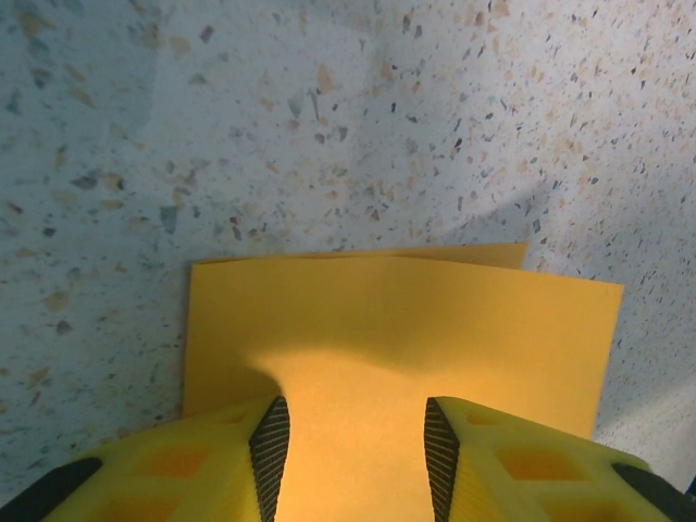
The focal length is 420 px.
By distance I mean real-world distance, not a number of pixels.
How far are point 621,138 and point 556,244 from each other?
1.55 inches

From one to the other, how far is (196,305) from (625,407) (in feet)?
0.852

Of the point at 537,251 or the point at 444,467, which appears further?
the point at 537,251

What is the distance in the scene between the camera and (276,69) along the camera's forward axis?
0.220ft

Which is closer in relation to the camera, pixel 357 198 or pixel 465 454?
pixel 465 454

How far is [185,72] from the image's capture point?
0.060m

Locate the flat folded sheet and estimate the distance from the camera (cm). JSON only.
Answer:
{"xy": [402, 315], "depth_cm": 10.4}

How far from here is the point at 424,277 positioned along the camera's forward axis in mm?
103

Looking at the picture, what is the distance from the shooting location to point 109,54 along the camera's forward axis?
5.5cm

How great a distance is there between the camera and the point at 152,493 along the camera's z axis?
56 millimetres

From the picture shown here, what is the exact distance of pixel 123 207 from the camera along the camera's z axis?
6.2 centimetres

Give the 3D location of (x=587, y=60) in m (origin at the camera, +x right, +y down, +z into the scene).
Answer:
(0.062, -0.052, 0.109)

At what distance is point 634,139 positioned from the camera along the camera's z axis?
137mm

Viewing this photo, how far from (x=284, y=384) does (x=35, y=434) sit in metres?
0.044

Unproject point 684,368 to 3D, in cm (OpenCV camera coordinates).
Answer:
(22.7, 7.3, 28.2)

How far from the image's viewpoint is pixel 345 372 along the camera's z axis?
100 millimetres

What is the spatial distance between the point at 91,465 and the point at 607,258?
0.168 metres

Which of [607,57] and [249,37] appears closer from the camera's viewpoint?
[249,37]
